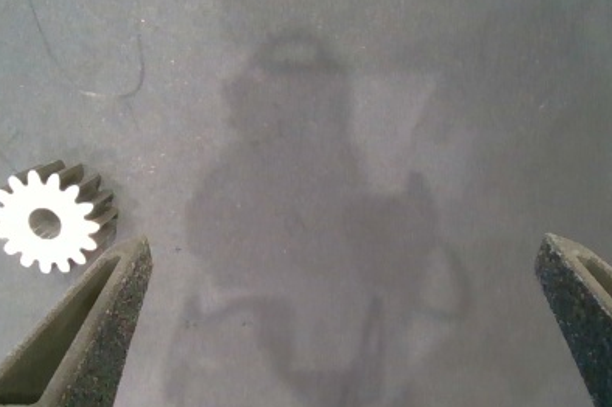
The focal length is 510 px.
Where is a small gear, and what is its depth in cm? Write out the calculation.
Pixel: (58, 213)
Endpoints: (10, 254), (95, 176)
Apparent span = sqrt((95 - 10)^2 + (254 - 176)^2) = 115 px
Actual span ≈ 5.5 cm
Depth = focal length * actual span / apparent span = 510 * 5.5 / 115 = 24.4 cm
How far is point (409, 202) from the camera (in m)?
0.27
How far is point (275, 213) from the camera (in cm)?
26.9
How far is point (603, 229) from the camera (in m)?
0.28
